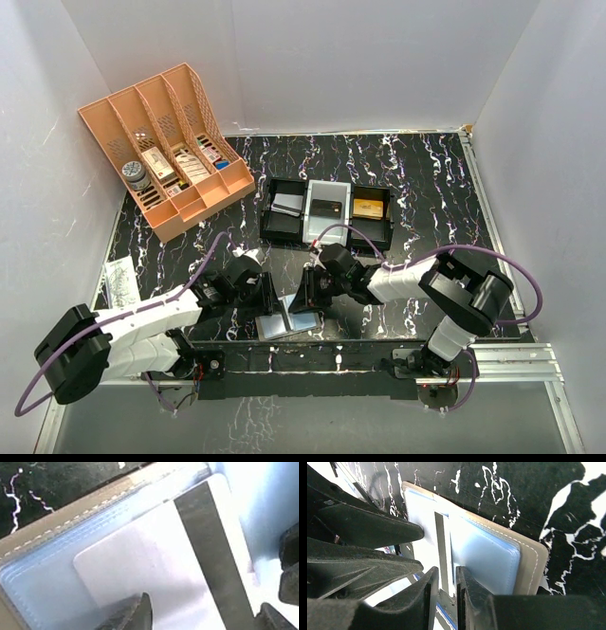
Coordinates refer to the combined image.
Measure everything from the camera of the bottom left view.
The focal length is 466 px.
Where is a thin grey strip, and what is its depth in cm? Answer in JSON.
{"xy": [216, 560], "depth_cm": 16.0}
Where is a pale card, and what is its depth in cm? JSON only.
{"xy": [148, 588], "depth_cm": 15.1}
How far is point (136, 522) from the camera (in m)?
0.140
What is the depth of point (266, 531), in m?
0.168
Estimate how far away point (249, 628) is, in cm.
18.2
